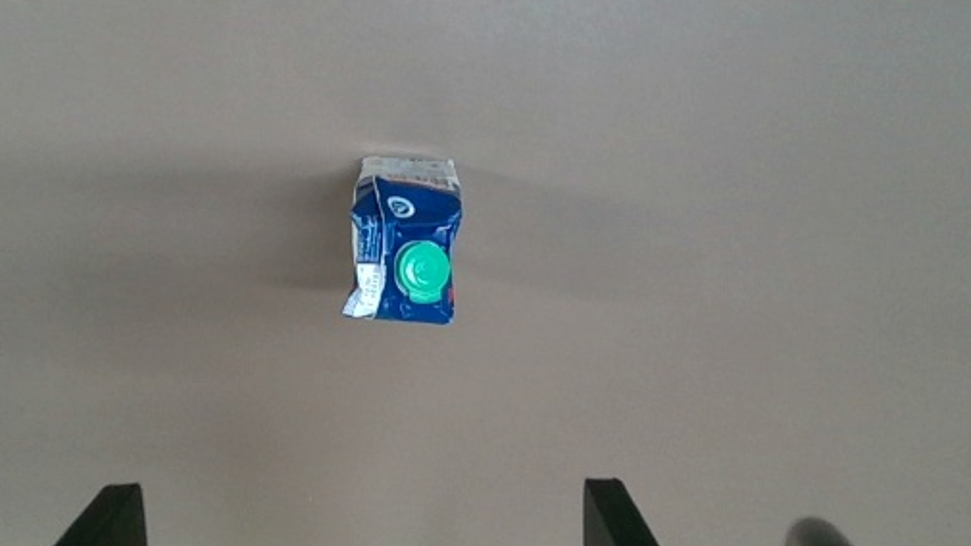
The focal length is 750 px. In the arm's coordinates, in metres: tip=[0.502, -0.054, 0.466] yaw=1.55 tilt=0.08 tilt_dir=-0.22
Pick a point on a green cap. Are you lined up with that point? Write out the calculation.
Green cap: at (423, 268)
Going straight down, the gripper lands at: (398, 231)
Offset right in the image ≈ 0.014 m
Offset up in the image ≈ -0.019 m
Image right, in the arm's axes = (cos(yaw), sin(yaw)) = (cos(1.55), sin(1.55)) = (0.021, 1.000)
Image up, in the arm's axes = (-sin(yaw), cos(yaw)) = (-1.000, 0.021)
Move = offset right × image right + offset up × image up = 0.014 × (0.021, 1.000) + (-0.019) × (-1.000, 0.021) = (0.019, 0.014) m
Goal = tip + move = (0.502, -0.054) + (0.019, 0.014) = (0.521, -0.040) m
Length of the move = √(0.019² + 0.014²) = 0.024 m
Lined up (within 0.02 m)? 0.024 ≥ 0.02, so no
